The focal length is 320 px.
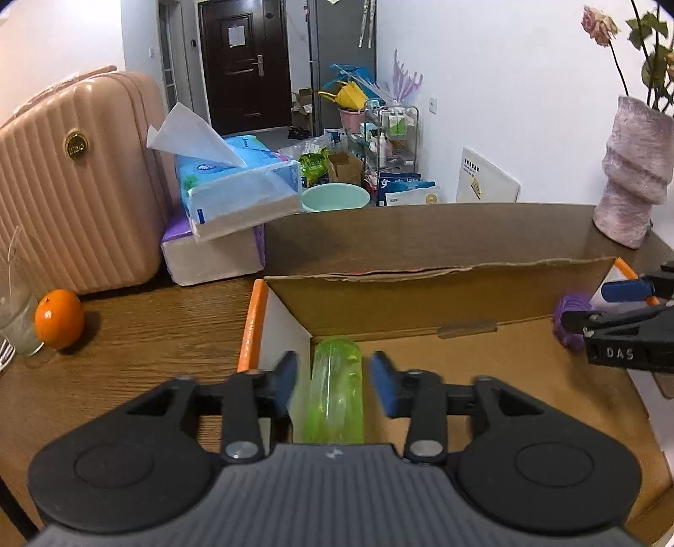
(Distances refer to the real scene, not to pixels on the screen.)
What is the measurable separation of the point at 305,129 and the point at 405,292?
12.122 feet

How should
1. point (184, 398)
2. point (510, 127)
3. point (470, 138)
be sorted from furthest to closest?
point (470, 138)
point (510, 127)
point (184, 398)

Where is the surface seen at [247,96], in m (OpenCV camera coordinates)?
(-1.200, -2.509, 3.617)

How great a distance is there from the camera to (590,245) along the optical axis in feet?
1.143

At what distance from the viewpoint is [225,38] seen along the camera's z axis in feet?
9.922

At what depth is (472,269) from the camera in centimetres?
20.6

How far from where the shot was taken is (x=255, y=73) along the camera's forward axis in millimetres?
3433

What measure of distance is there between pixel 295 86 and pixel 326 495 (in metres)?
4.505

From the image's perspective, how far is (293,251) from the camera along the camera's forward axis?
0.348m

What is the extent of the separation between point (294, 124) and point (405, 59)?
7.863ft

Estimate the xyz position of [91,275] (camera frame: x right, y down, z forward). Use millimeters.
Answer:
(-266, -6, 265)

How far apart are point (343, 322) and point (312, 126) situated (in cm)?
296.7

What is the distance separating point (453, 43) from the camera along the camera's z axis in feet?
3.480

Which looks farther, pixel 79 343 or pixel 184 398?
pixel 79 343

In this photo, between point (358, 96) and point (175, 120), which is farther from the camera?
point (358, 96)

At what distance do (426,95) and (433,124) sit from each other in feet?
0.635

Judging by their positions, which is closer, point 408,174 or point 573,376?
point 573,376

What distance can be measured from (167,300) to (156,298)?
0.017 m

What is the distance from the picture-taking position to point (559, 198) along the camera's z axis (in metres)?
0.731

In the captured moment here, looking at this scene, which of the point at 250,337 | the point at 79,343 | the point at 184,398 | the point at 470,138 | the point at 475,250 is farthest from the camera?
the point at 470,138

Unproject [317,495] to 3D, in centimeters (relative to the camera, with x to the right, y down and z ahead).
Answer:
(-0.3, 3.8, 4.6)

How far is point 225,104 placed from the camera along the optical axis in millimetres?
3614

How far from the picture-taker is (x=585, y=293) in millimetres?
231
